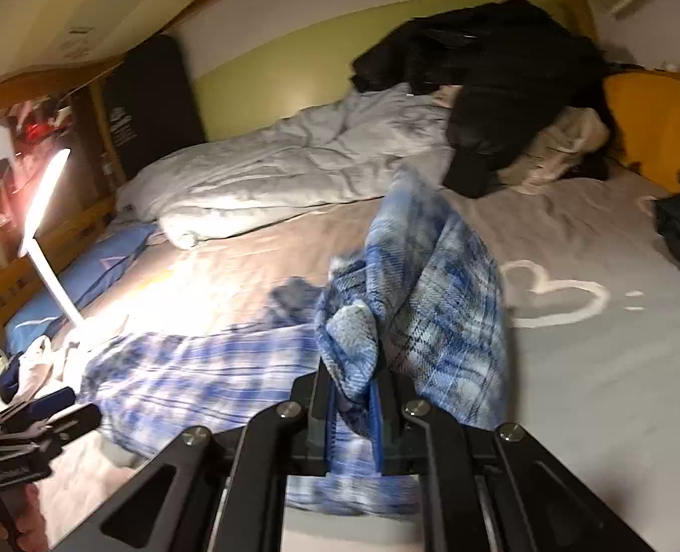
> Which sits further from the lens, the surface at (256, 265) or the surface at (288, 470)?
The surface at (256, 265), it's more distant.
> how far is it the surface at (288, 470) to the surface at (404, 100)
It comes to 83.4 centimetres.
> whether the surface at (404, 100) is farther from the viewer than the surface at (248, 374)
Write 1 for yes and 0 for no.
1
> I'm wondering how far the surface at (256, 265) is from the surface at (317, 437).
Around 50.7 centimetres, point to point.
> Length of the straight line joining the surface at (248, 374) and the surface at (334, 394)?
Roughly 18.4 centimetres in a straight line.
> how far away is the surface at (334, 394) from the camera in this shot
Around 9.2 centimetres.
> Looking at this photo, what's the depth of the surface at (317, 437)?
Close to 7.2 centimetres.
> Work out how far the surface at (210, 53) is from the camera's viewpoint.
Roughly 84.2 centimetres from the viewpoint.
